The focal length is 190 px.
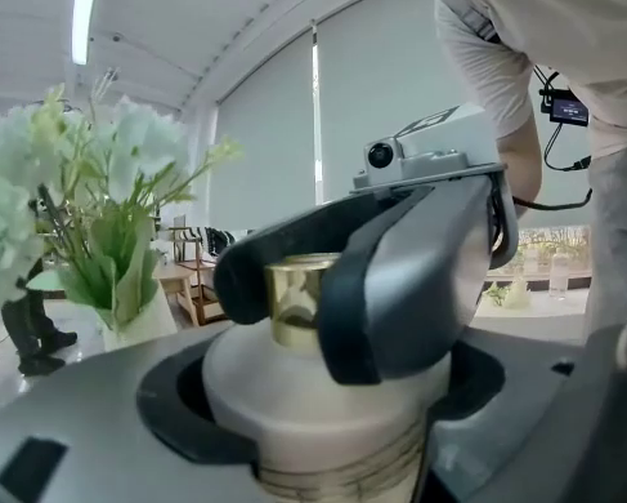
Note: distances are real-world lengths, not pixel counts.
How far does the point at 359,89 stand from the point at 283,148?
718mm

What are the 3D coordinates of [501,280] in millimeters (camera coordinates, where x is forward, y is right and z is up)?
(689, 873, -165)

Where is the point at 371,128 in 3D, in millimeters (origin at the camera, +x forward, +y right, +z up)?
(948, 332, 704)

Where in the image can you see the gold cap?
(295, 297)

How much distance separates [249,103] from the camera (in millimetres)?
1686

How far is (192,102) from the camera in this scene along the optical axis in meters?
2.236

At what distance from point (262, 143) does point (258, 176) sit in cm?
30.4

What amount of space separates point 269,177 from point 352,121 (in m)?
0.797

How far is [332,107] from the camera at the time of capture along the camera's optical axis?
1088mm

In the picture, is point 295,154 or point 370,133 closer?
point 370,133

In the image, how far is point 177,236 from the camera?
1812 millimetres

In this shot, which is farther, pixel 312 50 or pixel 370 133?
pixel 312 50

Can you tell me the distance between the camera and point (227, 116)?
6.510 ft

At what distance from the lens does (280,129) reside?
4.609 ft

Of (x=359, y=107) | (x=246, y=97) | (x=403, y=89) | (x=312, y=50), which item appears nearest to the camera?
(x=403, y=89)

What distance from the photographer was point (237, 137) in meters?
1.822

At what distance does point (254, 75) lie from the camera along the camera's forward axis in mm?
1635

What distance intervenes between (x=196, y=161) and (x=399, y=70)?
246.5 centimetres
